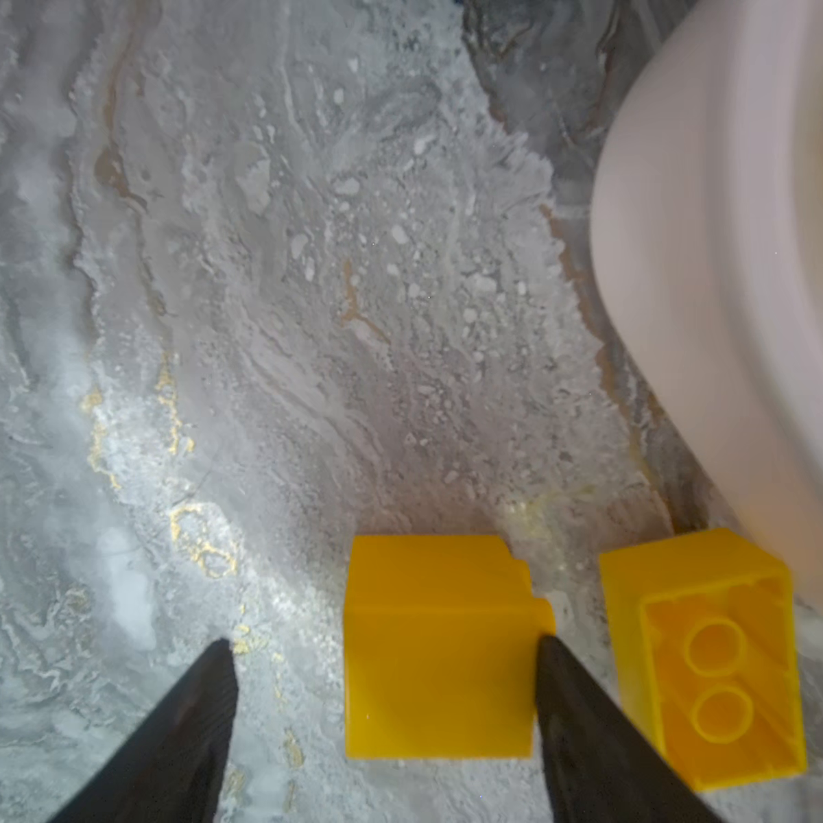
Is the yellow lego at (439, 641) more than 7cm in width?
No.
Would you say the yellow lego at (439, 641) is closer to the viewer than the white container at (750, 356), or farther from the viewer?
Farther.
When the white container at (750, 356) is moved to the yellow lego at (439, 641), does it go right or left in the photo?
Left.
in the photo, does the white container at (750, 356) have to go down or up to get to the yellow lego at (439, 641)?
Down.
